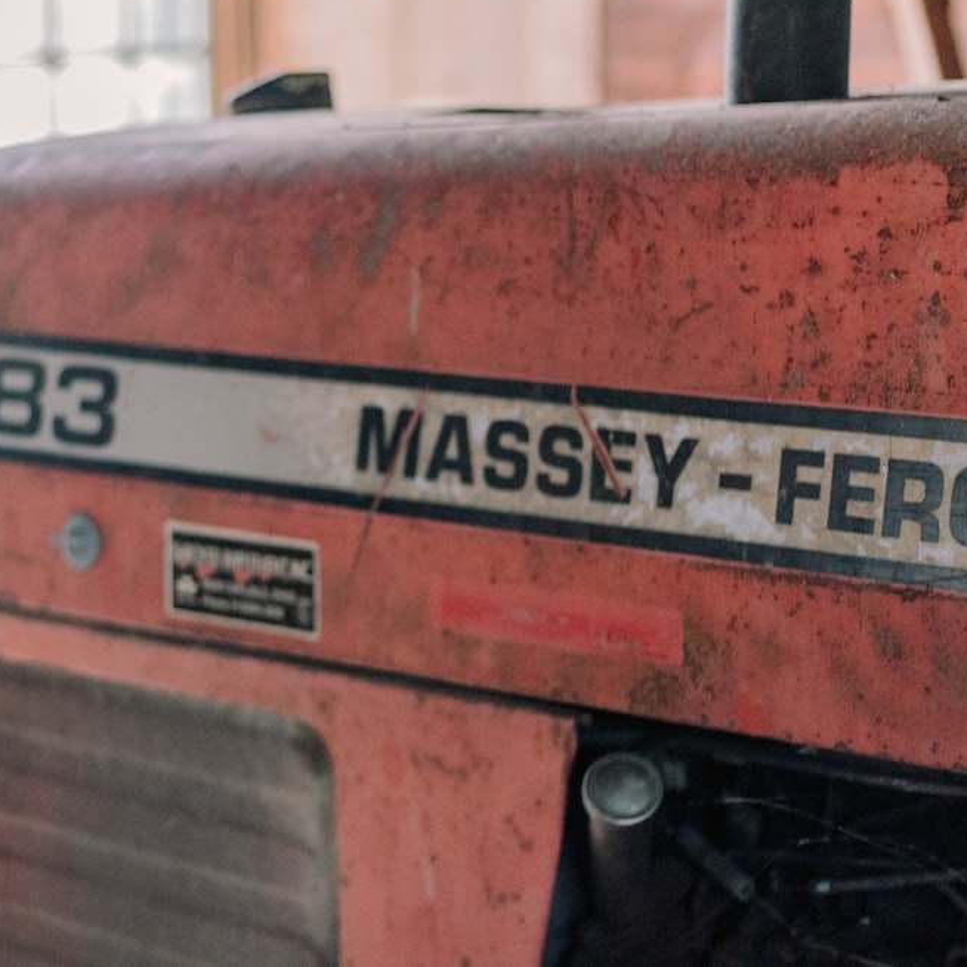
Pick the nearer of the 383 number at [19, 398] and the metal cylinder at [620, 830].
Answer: The metal cylinder.
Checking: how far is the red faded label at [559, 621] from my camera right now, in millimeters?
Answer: ~1315 millimeters.
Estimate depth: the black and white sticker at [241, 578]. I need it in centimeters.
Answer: ~142.9 centimeters.
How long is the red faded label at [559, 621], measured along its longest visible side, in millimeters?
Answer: ~136 millimeters.
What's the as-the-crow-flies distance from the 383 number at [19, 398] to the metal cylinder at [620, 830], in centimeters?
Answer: ~48.3 centimeters.
